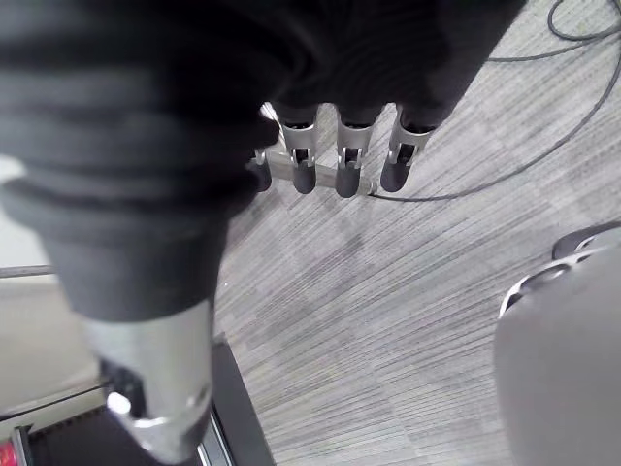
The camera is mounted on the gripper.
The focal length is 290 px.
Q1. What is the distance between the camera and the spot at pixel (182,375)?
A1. 7.0 cm

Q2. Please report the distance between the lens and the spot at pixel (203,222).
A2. 5.6 cm

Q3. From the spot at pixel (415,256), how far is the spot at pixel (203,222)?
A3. 60.6 cm

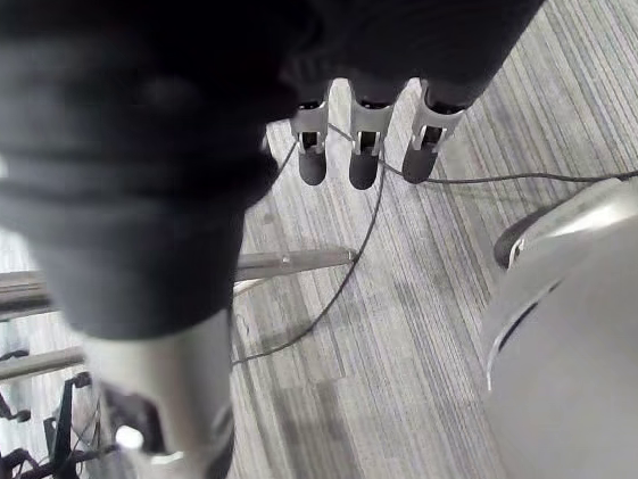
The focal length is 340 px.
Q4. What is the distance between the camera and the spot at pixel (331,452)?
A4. 71.0 cm

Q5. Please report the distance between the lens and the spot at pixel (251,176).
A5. 5.8 cm

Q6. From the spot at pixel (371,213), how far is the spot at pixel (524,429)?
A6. 53.3 cm

